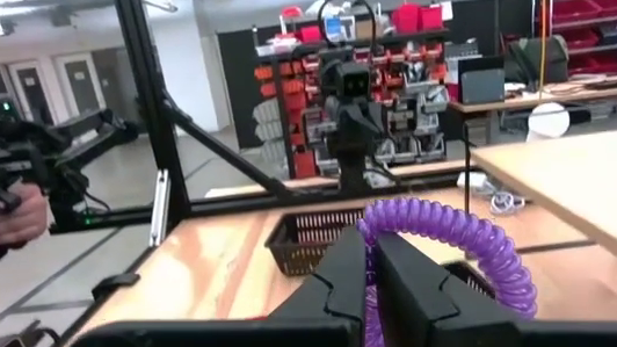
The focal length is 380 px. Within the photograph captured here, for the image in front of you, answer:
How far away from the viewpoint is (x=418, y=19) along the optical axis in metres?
2.147

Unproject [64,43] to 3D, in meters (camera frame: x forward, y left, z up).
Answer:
(4.346, 2.726, 1.452)

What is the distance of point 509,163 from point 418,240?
0.721ft

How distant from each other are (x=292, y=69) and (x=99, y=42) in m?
2.950

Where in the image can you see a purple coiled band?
(456, 240)

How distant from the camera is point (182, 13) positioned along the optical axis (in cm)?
432.2

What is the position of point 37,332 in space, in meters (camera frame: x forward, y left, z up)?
(0.423, 0.296, -0.174)

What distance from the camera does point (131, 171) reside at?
366.8 centimetres

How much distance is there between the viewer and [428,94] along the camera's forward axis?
7.335ft

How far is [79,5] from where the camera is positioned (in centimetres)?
425.9

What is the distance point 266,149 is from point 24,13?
3.395 metres

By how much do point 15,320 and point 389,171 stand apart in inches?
90.72

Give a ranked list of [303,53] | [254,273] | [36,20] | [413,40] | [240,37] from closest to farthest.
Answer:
[254,273]
[413,40]
[303,53]
[240,37]
[36,20]

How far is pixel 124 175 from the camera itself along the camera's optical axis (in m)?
3.630

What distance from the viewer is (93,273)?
8.172 ft

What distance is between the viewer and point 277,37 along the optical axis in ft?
8.936

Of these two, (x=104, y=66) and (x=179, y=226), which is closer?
(x=179, y=226)
